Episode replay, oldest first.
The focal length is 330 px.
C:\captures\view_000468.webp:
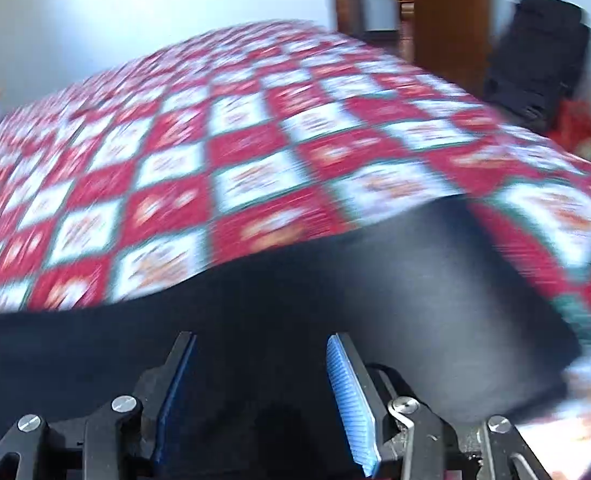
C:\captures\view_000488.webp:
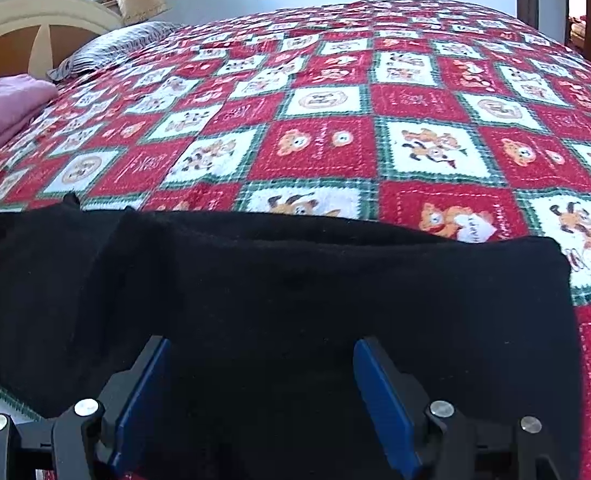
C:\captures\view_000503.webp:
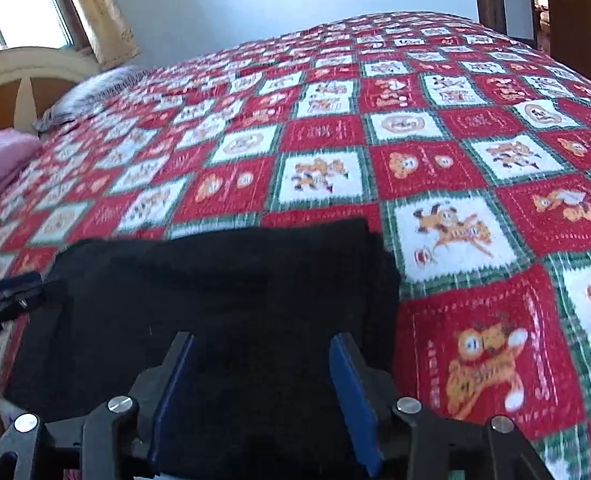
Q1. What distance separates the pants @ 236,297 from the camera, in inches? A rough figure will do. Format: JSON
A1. {"value_in": 7}

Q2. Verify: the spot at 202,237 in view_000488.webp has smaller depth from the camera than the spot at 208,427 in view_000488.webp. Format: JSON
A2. {"value": false}

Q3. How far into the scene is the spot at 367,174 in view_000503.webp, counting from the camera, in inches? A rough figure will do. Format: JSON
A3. {"value_in": 11}

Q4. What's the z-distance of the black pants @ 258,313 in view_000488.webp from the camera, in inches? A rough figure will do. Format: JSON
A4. {"value_in": 6}

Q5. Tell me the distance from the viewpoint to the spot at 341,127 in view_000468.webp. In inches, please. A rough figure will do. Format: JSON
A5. {"value_in": 15}

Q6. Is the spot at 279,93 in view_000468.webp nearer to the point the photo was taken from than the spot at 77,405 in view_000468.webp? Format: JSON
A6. {"value": false}

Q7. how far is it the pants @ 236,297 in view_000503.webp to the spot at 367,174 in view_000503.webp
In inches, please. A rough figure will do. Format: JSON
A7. {"value_in": 7}

